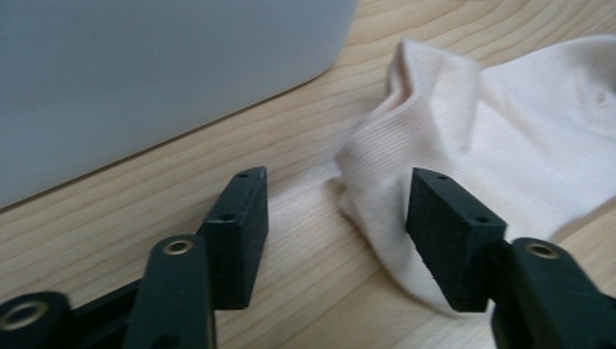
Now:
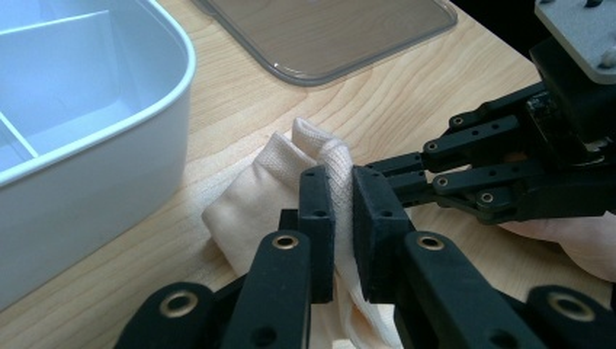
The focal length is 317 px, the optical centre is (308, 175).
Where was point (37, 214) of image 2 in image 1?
out of view
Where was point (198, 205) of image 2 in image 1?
[348, 86]
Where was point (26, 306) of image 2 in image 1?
[198, 140]
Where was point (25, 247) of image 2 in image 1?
[220, 43]
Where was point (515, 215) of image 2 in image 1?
out of view
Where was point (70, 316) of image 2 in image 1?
[233, 156]
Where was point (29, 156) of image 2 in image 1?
out of view
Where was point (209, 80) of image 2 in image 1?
out of view
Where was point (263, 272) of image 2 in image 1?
on the gripper
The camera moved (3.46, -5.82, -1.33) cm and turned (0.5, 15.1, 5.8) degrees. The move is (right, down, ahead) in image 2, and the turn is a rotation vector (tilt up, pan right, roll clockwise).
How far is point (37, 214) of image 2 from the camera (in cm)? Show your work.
Match in image 1: out of view, so can't triangulate
Estimated depth: about 9.1 cm
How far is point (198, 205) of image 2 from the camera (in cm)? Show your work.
Match in image 1: (348, 86)
Lens distortion: small
Corrected for the turn = (348, 86) rotated by (-0.5, -15.1, -5.8) degrees = (255, 89)
Disparity in y = 89 - 205 = -116 px
Pixels from centre = 89 - 175 = -86 px
Depth = (focal length * move down - pixels from centre * move ahead) / disparity = (317 * (-5.82) - (-86) * (-1.33)) / (-116) = (-1844.94 - 114.38) / (-116) = -1959.32 / (-116) = 16.9 cm
